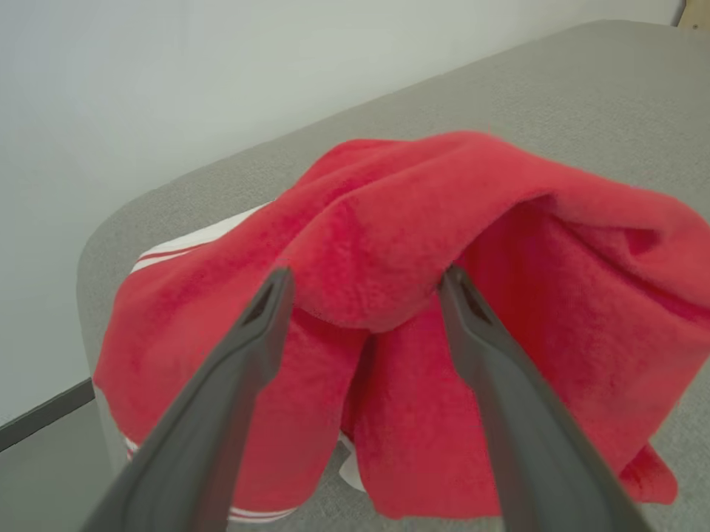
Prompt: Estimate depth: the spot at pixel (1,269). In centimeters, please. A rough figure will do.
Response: 42

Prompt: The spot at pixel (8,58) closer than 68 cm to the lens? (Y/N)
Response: Y.

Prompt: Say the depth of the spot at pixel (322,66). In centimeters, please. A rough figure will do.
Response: 46

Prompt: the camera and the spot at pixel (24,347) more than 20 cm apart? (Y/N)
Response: Y.

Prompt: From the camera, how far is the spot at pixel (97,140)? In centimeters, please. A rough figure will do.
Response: 38

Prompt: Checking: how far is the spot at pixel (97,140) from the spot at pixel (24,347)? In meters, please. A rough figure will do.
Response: 0.35

